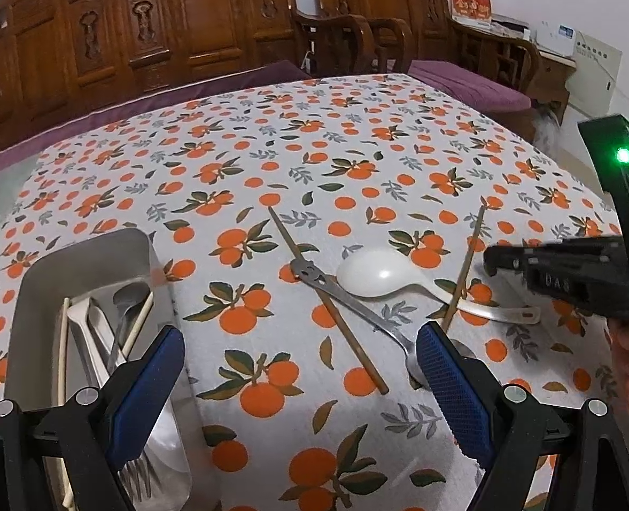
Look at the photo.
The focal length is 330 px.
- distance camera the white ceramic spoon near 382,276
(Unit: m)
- roughly 0.251 meters
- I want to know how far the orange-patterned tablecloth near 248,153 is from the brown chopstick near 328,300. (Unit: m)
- roughly 0.252 meters
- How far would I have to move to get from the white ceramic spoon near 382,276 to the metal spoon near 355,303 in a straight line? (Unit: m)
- roughly 0.030 meters
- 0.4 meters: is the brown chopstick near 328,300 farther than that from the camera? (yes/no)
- no
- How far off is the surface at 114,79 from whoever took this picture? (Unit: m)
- roughly 0.930 meters
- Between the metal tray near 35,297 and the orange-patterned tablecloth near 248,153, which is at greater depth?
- the orange-patterned tablecloth
